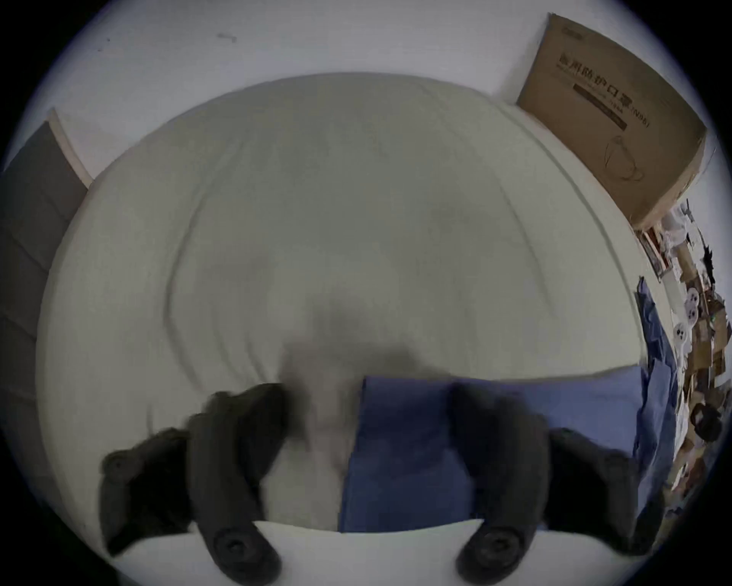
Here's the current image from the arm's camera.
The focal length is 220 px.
Seen from the camera, which is farther off, pixel (x=408, y=398) or pixel (x=269, y=145)? Answer: Pixel (x=269, y=145), it's more distant.
Determine whether pixel (x=454, y=137) or pixel (x=207, y=256) is closer to the camera. Answer: That's pixel (x=207, y=256).
how far away is pixel (x=191, y=185) from the camera in this shot
Give it in cm. Answer: Its depth is about 14.3 cm.
Find the depth of pixel (x=222, y=150). Give it in cm. Answer: Close to 16.7 cm.
Now find how far pixel (x=539, y=395) is from pixel (x=207, y=256). Give it in cm. Answer: Close to 22.6 cm.
What is the Euclidean distance between pixel (x=222, y=150) and pixel (x=454, y=137)? Give it in cm. Answer: 26.3 cm or so.
Where along the depth axis is pixel (x=539, y=395), counting from the camera? Give it in cm. Answer: It's 9.4 cm away.
